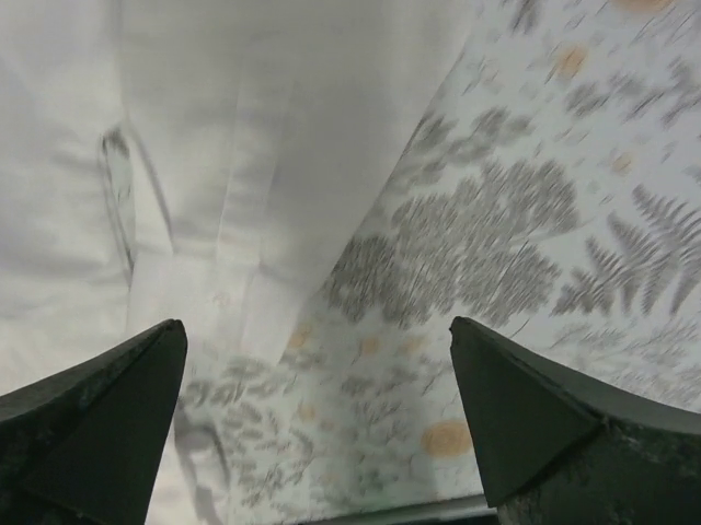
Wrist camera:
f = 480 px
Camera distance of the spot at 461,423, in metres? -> 0.345 metres.
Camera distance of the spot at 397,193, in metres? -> 0.265 metres.
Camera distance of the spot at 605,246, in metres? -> 0.293 metres.
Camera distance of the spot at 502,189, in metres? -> 0.270 metres.
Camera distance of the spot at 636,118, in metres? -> 0.261 metres.
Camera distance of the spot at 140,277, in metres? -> 0.270 metres.
